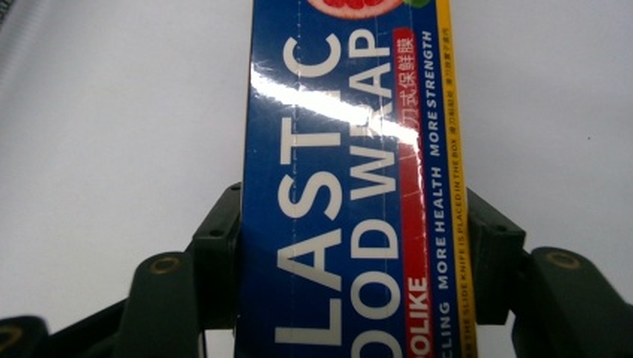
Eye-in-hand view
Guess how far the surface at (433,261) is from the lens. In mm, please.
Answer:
76mm
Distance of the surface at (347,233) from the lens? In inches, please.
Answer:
3.1in
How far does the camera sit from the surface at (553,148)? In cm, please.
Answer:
15.4cm
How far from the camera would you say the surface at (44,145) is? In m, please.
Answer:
0.177m
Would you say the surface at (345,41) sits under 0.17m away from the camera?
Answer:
Yes
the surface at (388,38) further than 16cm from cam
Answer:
No
